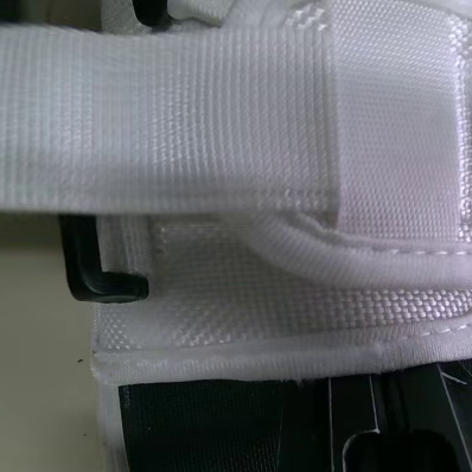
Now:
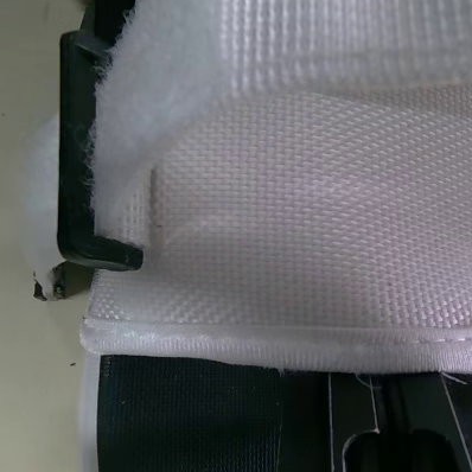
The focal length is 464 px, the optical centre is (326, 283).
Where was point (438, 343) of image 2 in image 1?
[445, 333]
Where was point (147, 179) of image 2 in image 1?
moved
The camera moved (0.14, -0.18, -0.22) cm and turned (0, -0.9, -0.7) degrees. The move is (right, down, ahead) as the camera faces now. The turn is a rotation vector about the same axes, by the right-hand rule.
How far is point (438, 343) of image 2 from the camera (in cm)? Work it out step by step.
Same point in image 1: (445, 333)
Lens distortion: small
With the camera's turn undone = (445, 333) rotated by (0, 0.9, 0.7) degrees = (452, 335)
Parallax in x = 452 − 438 = 14 px
Pixels from centre = 452 − 326 = 126 px
Depth = (focal length × move right − pixels from centre × move ahead) / parallax = (464 × 0.14 − 126 × (-0.22)) / 14 = (64.96 − (-27.72)) / 14 = 92.68 / 14 = 6.6 cm
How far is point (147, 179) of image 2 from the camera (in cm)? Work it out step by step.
Same point in image 1: it moved, so can't triangulate
Estimated depth ≈ 7.0 cm
